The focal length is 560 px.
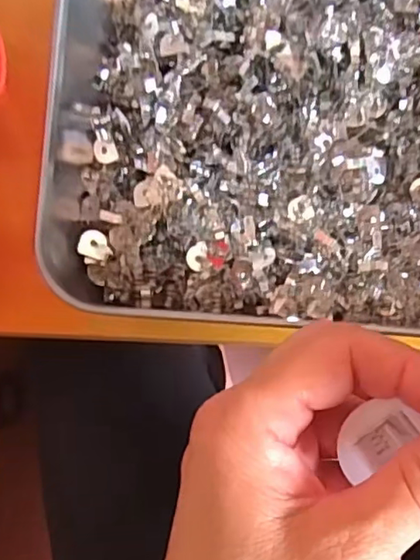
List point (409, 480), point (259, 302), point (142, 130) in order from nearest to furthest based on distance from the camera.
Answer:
point (409, 480)
point (259, 302)
point (142, 130)

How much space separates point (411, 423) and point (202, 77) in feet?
0.657

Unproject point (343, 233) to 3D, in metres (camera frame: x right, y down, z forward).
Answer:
(0.065, -0.021, 0.274)

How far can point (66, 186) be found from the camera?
0.952 ft

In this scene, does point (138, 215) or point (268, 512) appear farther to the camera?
point (138, 215)

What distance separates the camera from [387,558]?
0.395ft

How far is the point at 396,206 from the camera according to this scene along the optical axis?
0.896 ft

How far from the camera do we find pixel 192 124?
0.294m

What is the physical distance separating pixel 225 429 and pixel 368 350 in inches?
1.72

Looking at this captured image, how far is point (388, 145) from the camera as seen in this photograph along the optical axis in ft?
0.905

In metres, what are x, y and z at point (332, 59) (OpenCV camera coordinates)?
(0.059, -0.098, 0.288)

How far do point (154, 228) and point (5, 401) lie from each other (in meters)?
0.200

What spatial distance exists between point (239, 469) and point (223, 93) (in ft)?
0.669

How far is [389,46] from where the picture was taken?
0.929 feet

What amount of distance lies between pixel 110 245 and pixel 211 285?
5.0 cm

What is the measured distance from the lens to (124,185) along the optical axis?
0.297 meters

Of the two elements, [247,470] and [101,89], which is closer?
[247,470]

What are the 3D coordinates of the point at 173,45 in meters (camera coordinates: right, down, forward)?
(-0.012, -0.101, 0.297)

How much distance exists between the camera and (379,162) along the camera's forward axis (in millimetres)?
276

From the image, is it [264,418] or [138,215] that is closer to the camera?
[264,418]

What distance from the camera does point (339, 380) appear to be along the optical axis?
147 millimetres

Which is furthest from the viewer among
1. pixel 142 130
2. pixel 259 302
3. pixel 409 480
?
pixel 142 130
